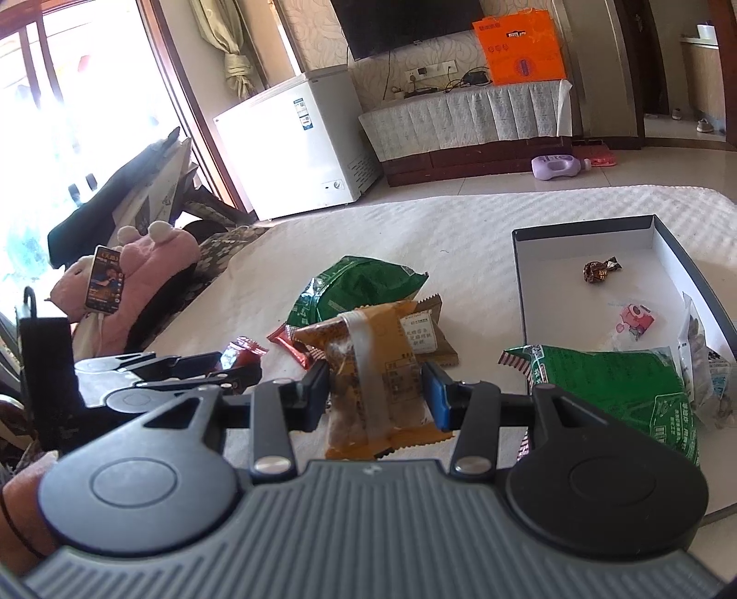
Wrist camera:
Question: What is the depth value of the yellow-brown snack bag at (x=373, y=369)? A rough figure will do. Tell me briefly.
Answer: 122 millimetres from the camera.

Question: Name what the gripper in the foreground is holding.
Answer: an orange-brown snack bag

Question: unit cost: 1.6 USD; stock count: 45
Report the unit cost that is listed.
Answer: The unit cost is 1.6 USD.

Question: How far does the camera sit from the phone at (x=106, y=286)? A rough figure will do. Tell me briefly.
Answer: About 517 millimetres.

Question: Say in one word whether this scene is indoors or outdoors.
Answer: Indoors

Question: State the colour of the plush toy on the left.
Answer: pink

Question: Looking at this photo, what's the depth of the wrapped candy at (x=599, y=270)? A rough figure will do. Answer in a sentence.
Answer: The camera is 277 millimetres from the wrapped candy at (x=599, y=270).

